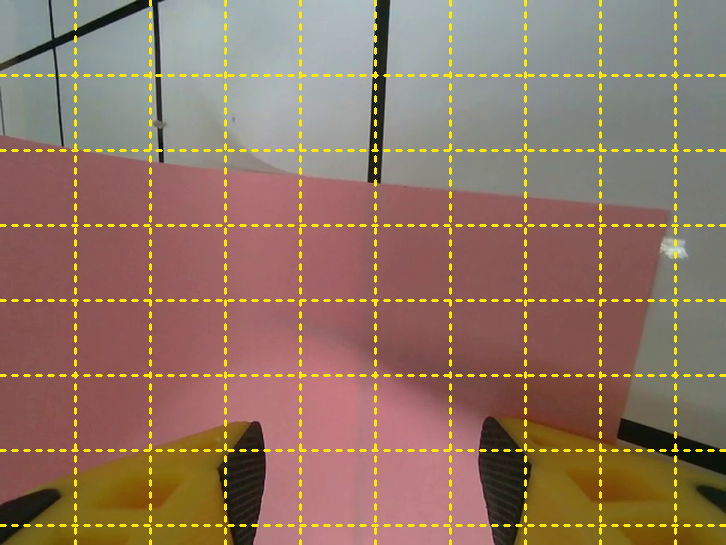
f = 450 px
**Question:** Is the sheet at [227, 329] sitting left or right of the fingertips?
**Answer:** left

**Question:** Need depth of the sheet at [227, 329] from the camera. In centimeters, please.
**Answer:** 14.8 cm

